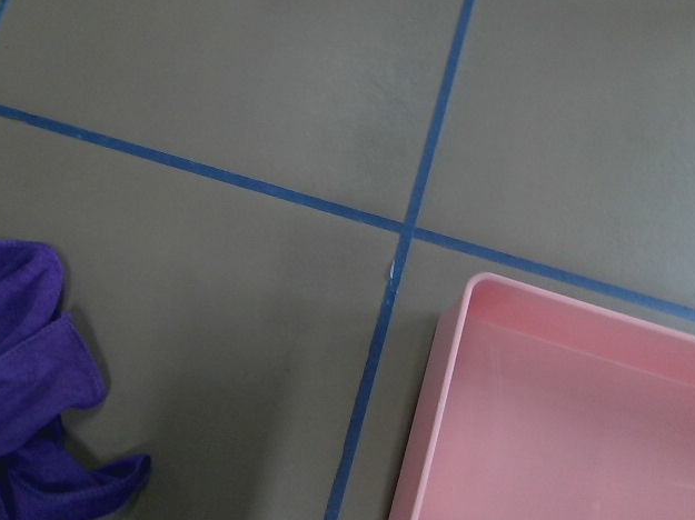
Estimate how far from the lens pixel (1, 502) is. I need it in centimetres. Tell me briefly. Pixel (1, 502) appears at a camera distance of 36.1 cm.
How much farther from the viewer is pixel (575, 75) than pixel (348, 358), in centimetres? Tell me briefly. Pixel (575, 75) is more remote from the camera than pixel (348, 358) by 7.1 cm.
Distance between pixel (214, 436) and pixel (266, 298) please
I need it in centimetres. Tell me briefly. Taking depth into account, pixel (214, 436) and pixel (266, 298) are 11.3 cm apart.
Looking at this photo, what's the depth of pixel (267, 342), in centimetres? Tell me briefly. In this image, the depth of pixel (267, 342) is roughly 41.1 cm.
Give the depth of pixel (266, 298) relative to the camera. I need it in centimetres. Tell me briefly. Pixel (266, 298) sits 41.8 cm from the camera.
